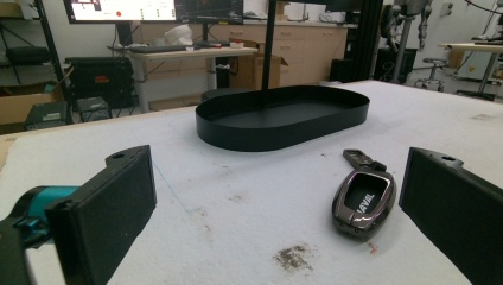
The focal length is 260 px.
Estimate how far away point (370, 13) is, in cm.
203.4
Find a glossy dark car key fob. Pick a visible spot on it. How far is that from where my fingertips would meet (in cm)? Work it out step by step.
Where the fingertips would meet: at (273, 159), depth: about 11.4 cm
Glossy dark car key fob: at (363, 200), depth: about 20.2 cm
Forward = object depth - fingertip depth = 20.2 - 11.4 = 8.8 cm
Right of the fingertips: about 7.8 cm
Down from the fingertips: about 3.8 cm
Total distance = sqrt(forward^2 + right^2 + down^2) = sqrt(8.8^2 + 7.8^2 + 3.8^2) = 12.4 cm
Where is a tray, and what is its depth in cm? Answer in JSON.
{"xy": [255, 121], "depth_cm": 40.3}
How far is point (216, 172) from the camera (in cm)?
26.0
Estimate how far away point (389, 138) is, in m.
0.350
